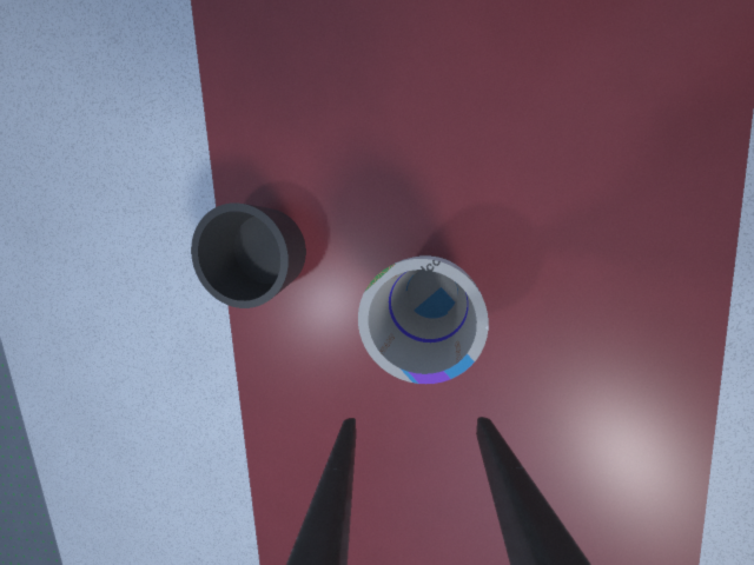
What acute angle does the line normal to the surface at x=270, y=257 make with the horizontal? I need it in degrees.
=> Roughly 90 degrees
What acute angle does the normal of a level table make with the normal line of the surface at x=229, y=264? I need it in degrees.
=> Roughly 84 degrees
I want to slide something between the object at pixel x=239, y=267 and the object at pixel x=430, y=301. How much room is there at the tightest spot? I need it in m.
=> Roughly 0.048 meters
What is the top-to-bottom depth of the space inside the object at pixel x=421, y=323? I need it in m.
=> Roughly 0.058 meters
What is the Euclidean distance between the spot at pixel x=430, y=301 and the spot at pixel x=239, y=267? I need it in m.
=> Roughly 0.116 meters
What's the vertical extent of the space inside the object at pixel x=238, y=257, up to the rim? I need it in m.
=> Roughly 0.030 meters
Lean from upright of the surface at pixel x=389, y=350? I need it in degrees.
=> Roughly 4 degrees
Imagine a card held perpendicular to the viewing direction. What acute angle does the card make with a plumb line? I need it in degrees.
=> Roughly 73 degrees
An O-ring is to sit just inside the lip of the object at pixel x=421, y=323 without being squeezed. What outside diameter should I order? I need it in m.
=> Roughly 0.045 meters
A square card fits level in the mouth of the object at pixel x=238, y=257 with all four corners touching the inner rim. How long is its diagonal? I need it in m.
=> Roughly 0.047 meters
